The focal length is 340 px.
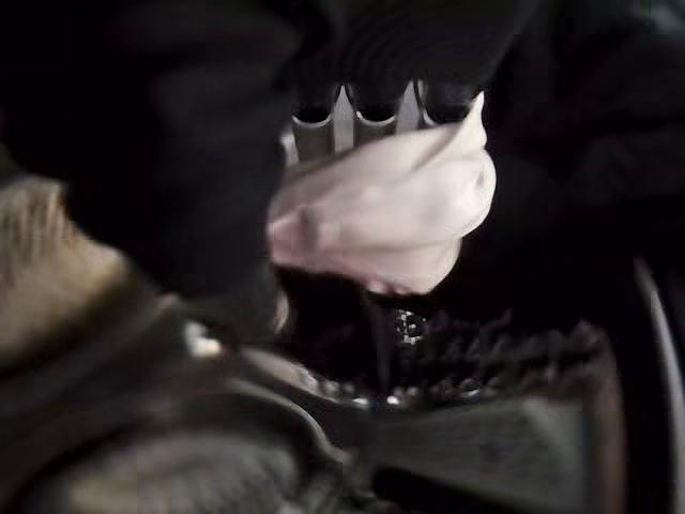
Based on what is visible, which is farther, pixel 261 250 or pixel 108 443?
pixel 108 443

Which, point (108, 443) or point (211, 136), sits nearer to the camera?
point (211, 136)

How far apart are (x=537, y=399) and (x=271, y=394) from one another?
122 millimetres

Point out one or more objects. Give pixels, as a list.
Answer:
- pale white cloth [385,209]

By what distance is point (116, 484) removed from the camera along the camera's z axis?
0.13 metres

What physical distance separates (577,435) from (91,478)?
0.667ft

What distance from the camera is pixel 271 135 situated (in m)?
0.07

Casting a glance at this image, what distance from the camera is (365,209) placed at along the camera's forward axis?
115mm

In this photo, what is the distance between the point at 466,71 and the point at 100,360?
6.19 inches

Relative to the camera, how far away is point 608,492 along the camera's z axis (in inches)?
5.55

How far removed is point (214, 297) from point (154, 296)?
41mm

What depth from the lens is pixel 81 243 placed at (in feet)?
0.40

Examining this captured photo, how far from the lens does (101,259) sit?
0.407 ft

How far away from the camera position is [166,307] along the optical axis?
0.12 meters

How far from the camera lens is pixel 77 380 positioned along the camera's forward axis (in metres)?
0.14

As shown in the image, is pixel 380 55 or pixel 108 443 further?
pixel 108 443

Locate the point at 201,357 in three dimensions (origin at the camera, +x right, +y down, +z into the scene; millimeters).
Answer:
(-49, 33, 133)

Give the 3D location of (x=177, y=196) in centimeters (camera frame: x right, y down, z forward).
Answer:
(-2.7, -1.4, 6.1)
